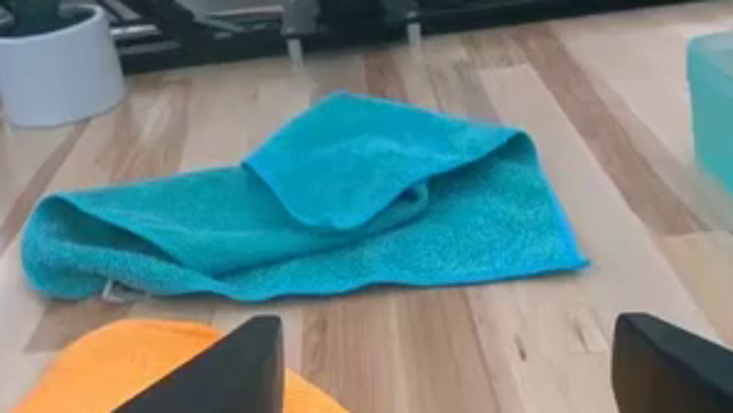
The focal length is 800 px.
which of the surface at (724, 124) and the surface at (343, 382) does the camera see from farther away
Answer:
The surface at (724, 124)
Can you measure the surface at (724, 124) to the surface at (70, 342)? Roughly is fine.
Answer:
35 cm
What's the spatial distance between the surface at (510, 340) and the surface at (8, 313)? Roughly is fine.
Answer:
25 cm
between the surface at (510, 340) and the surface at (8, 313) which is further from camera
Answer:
The surface at (8, 313)
